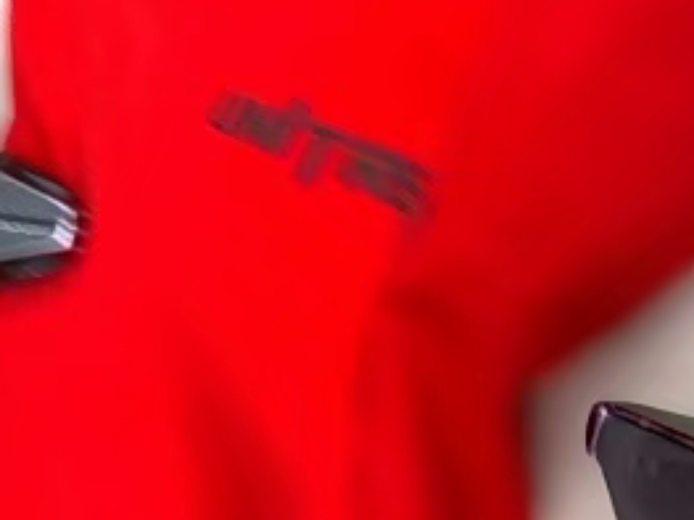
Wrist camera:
The surface at <127, 320> — depth (m)? 0.189 m.
Could you work out the distance between the surface at <149, 125> and the surface at <122, 278> (m)? 0.030 m.
Can you tell how far the surface at <69, 246> is from the camera (m)? 0.214 m.
What's the z-distance of the surface at <122, 278> from the camera (m)? 0.194 m.
Compute the depth difference, the surface at <341, 151> minus the surface at <510, 318>. Answer in m. 0.032 m.
